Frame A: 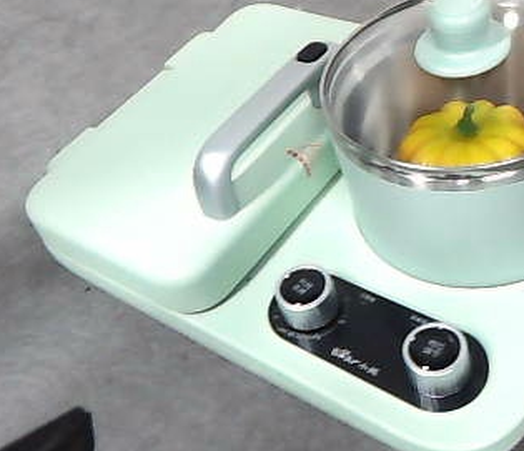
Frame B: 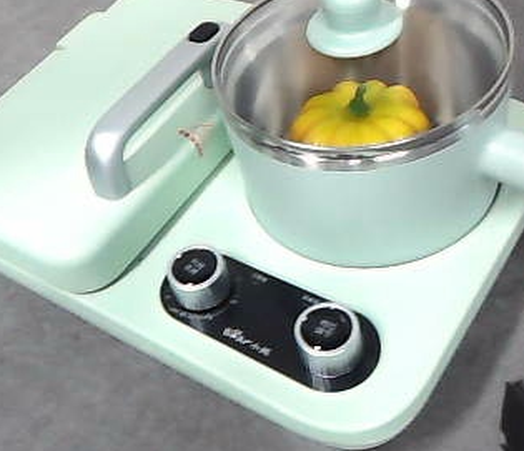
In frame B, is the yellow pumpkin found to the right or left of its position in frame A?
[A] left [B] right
A
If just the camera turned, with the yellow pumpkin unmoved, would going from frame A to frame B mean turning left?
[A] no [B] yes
A
